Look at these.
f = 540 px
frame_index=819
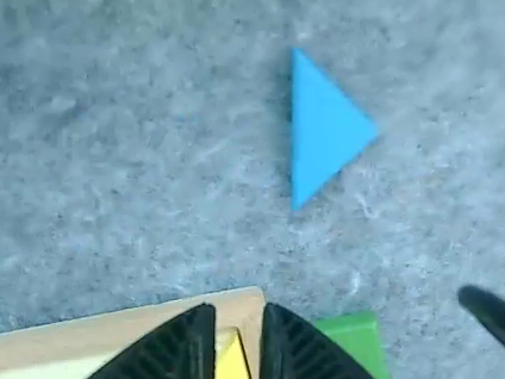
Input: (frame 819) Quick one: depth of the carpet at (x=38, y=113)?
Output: 16.5cm.
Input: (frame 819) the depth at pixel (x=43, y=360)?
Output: 18.7cm.
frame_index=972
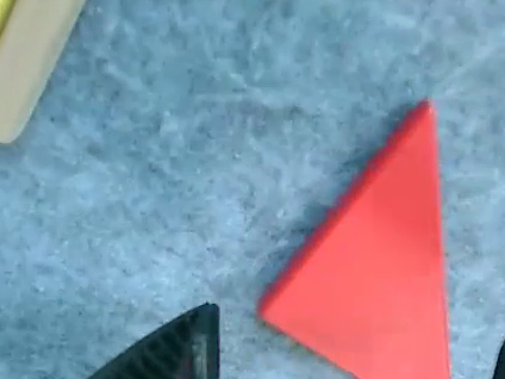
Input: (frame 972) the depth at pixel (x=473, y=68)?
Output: 12.7cm.
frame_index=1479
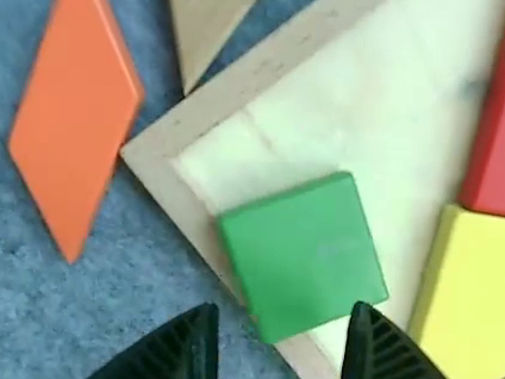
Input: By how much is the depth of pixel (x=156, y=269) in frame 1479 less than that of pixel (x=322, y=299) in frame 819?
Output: 3.2cm.
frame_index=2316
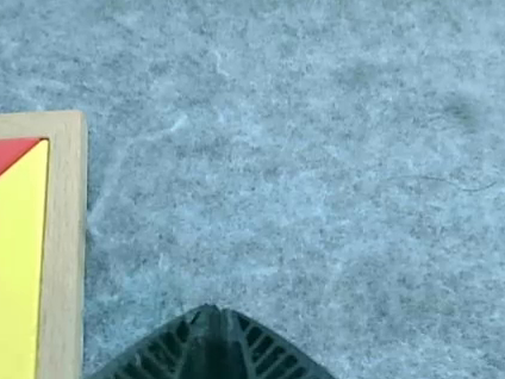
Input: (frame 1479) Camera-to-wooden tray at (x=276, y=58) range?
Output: 12.5cm.
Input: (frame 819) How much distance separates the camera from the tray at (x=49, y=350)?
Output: 18.2cm.
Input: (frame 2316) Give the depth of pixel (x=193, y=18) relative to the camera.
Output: 20.0cm.
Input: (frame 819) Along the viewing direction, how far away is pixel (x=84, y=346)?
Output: 18.1cm.
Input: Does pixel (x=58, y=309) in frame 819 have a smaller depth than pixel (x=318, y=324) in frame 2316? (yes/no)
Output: No.
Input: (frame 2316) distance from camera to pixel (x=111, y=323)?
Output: 15.1cm.
